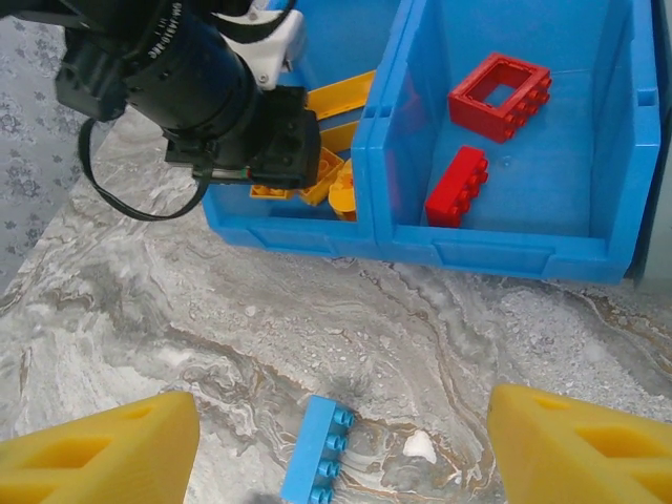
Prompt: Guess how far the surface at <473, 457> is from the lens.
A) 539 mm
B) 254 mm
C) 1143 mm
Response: B

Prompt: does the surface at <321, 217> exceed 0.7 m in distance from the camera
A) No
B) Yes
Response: A

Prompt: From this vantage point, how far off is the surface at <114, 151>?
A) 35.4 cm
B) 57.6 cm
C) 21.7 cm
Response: B

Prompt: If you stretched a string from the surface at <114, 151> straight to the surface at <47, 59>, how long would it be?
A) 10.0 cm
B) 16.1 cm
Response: B

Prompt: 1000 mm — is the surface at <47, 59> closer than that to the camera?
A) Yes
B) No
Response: A

